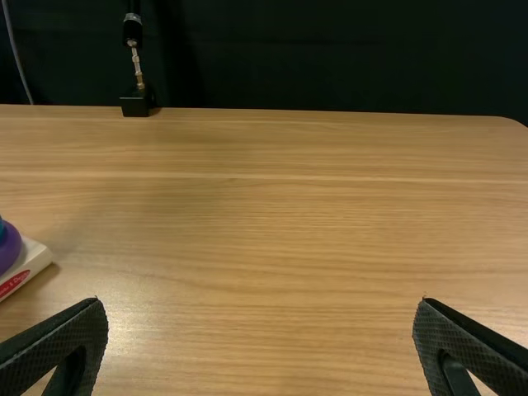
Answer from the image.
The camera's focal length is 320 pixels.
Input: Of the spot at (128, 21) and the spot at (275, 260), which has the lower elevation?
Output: spot at (275, 260)
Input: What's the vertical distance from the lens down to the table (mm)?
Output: 226
